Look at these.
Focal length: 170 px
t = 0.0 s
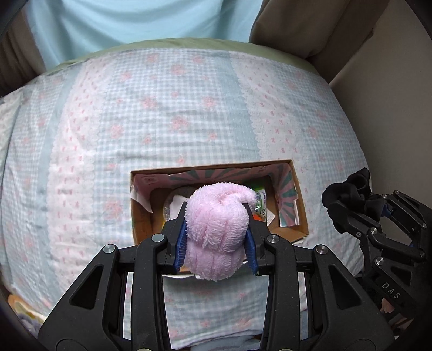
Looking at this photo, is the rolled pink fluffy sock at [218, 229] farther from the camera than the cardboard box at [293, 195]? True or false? False.
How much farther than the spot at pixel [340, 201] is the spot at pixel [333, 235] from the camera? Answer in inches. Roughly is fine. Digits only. 11
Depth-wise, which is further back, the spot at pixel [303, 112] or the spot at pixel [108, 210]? spot at pixel [303, 112]
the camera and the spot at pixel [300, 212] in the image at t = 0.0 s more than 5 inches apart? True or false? True.
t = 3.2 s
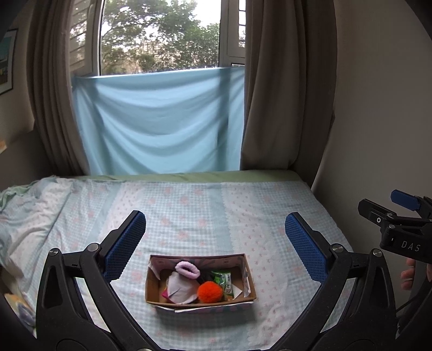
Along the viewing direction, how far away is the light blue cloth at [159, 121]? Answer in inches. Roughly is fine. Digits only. 41
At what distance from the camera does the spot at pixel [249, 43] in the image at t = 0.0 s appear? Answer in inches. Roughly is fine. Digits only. 24
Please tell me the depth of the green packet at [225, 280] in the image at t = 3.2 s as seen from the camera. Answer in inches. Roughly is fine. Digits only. 17
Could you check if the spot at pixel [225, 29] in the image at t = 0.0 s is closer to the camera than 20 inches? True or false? False.
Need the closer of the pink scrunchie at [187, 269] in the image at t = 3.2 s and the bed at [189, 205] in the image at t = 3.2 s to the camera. pink scrunchie
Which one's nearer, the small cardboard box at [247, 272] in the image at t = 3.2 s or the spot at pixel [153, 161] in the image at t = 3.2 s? small cardboard box at [247, 272] in the image at t = 3.2 s
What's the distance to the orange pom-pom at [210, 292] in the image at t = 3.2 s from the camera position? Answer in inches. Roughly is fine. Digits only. 15
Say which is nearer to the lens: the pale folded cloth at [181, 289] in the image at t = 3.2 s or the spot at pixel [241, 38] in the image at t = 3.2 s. pale folded cloth at [181, 289] in the image at t = 3.2 s
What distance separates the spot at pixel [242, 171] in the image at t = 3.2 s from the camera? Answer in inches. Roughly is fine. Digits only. 41
